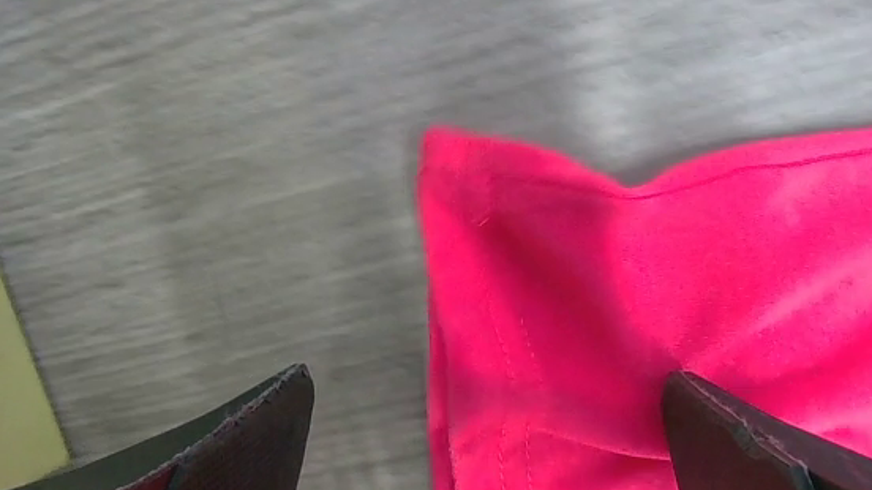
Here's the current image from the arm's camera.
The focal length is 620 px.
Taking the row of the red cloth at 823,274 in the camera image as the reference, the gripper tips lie below it.
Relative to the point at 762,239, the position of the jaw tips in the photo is lower.
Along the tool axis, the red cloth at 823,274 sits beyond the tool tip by 15 mm.
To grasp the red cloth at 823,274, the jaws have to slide right.
